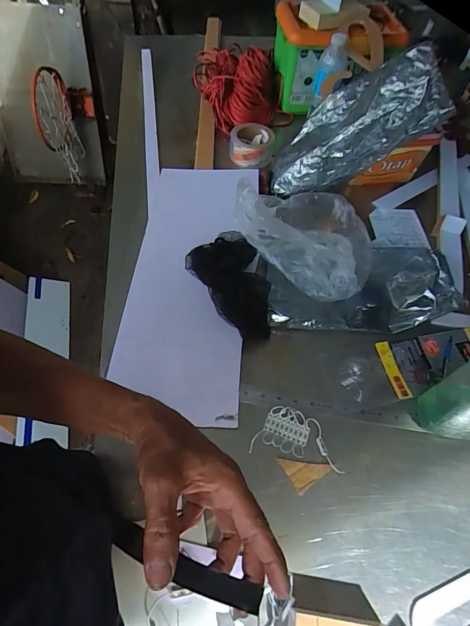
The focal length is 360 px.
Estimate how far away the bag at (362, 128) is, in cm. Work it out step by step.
Edge pixels: (270, 185), (444, 82)
Real size ≈ 38.8 cm
Size in pixels = sqrt((444 - 270)^2 + (185 - 82)^2) = 202 px
Depth = focal length * real size / size in pixels = 360 * 38.8 / 202 = 69.1 cm
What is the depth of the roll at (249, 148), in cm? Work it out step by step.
Edge pixels: (229, 141), (274, 141)
Real size ≈ 10.7 cm
Size in pixels = 274 - 229 = 45 px
Depth = focal length * real size / size in pixels = 360 * 10.7 / 45 = 85.6 cm
